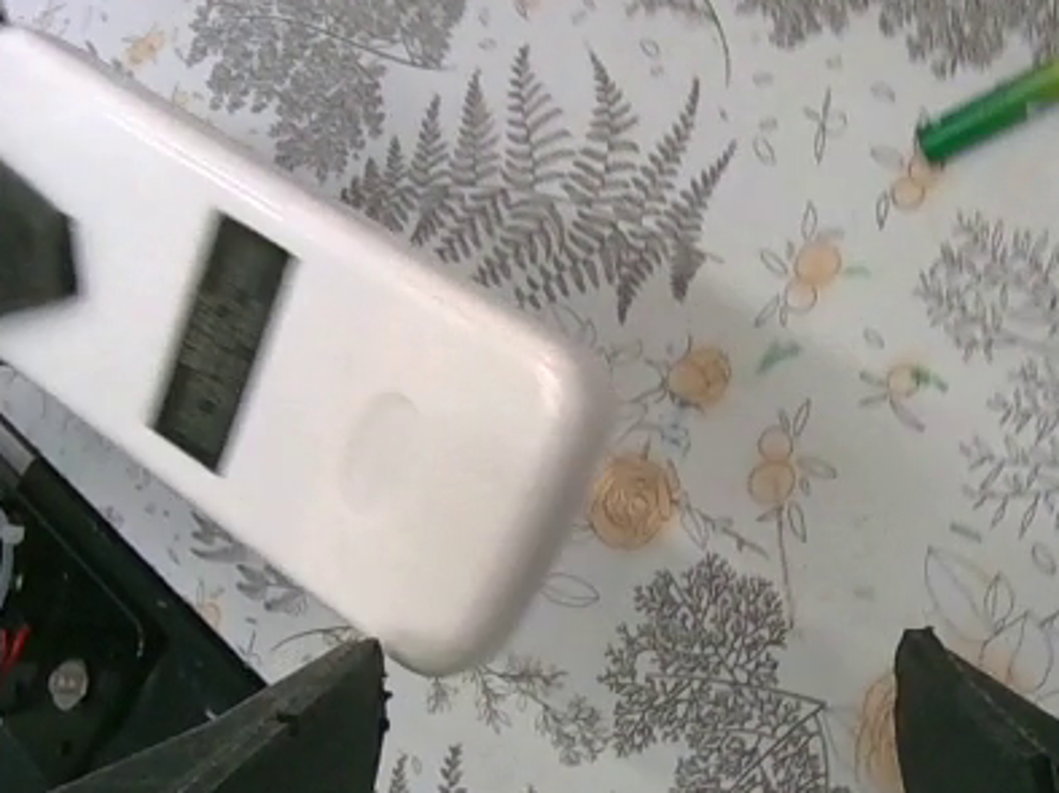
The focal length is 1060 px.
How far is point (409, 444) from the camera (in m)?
0.146
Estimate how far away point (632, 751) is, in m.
0.280
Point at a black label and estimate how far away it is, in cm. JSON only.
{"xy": [232, 307], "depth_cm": 15.6}
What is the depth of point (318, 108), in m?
0.397
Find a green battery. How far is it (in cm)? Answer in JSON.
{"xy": [1020, 98], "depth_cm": 25.9}
